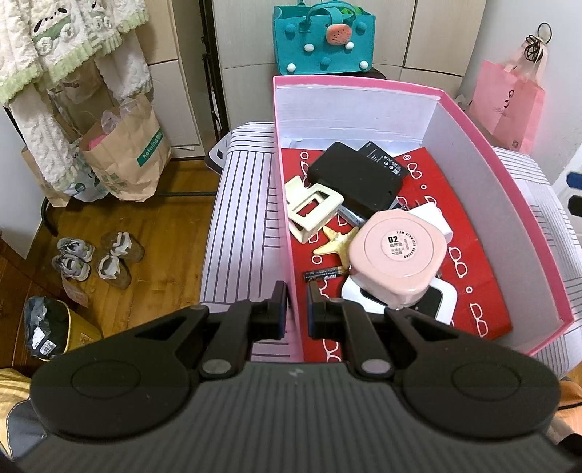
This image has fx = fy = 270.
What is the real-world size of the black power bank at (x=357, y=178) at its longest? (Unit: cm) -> 8.8 cm
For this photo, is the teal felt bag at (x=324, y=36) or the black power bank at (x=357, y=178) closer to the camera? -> the black power bank
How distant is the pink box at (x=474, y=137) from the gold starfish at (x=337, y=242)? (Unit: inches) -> 7.3 in
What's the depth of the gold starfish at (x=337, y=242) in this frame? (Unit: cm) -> 24.6 cm
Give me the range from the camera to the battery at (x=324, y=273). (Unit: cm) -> 23.3 cm
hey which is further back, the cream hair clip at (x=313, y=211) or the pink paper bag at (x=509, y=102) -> the pink paper bag
